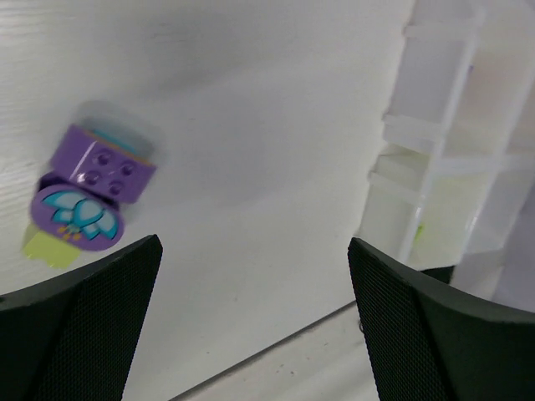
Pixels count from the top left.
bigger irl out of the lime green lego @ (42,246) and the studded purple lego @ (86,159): the studded purple lego
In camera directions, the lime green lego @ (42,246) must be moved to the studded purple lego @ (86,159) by 4 cm right, 6 cm up and 2 cm back.
